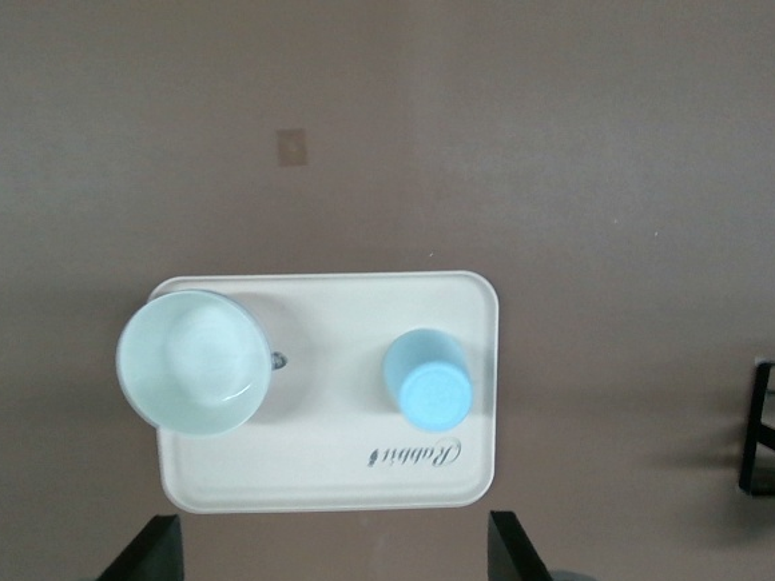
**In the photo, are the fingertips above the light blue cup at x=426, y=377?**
No.

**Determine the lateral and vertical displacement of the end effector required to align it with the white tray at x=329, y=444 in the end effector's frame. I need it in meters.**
The alignment correction needed for the white tray at x=329, y=444 in the gripper's frame is 0.028 meters left and 0.074 meters down.

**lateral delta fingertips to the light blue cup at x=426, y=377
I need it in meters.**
The lateral shift required before the jaws line up with the light blue cup at x=426, y=377 is 0.052 meters right.

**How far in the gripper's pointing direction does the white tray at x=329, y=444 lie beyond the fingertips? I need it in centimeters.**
The forward offset of the white tray at x=329, y=444 from the gripper's fingertips along the gripper's axis is 31.0 centimeters.

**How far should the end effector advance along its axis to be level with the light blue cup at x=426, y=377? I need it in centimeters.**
Along the tool axis, the light blue cup at x=426, y=377 sits beyond the tool tip by 22.4 centimeters.

